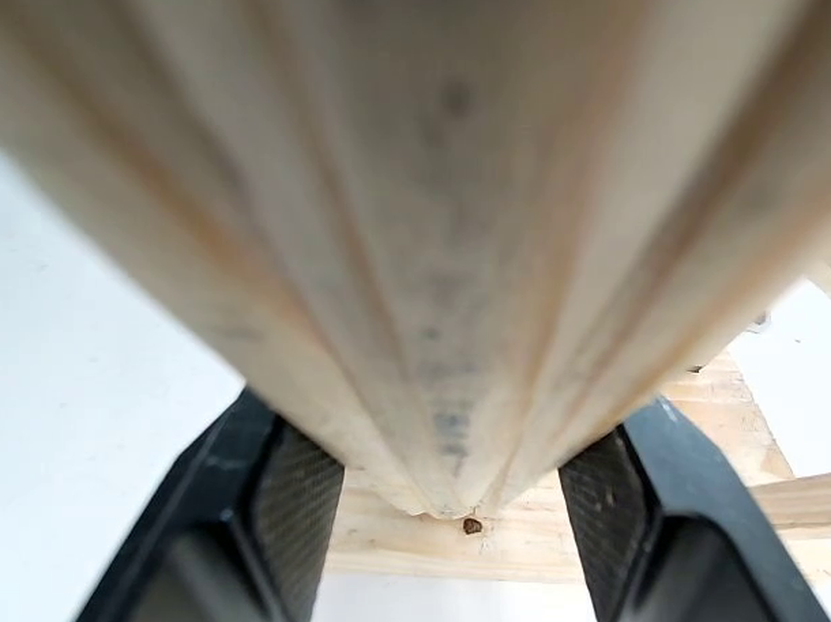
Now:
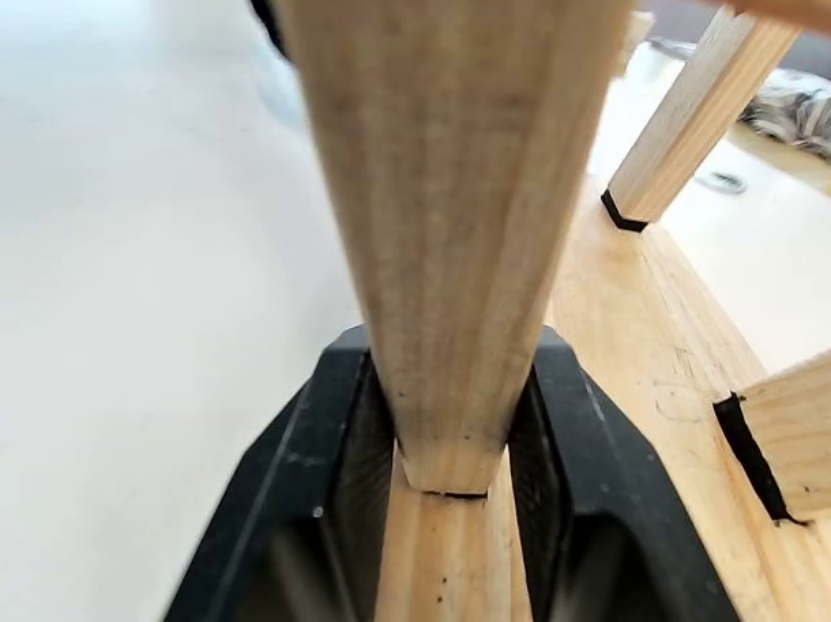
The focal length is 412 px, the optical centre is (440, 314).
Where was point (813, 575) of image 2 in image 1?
out of view
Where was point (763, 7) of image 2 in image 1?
moved
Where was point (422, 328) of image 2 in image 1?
moved
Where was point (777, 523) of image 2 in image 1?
out of view
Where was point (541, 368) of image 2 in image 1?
on the gripper
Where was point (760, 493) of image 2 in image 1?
out of view
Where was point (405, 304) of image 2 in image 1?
moved
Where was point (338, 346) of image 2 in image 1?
on the gripper
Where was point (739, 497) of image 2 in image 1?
out of view
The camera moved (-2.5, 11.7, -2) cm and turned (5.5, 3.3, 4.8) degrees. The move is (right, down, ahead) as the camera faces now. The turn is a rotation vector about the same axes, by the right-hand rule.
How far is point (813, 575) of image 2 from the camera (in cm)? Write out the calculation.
In image 1: out of view, so can't triangulate
Estimated depth ≈ 10.6 cm
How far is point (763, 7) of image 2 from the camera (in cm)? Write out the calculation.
In image 1: it moved, so can't triangulate
Estimated depth ≈ 4.5 cm
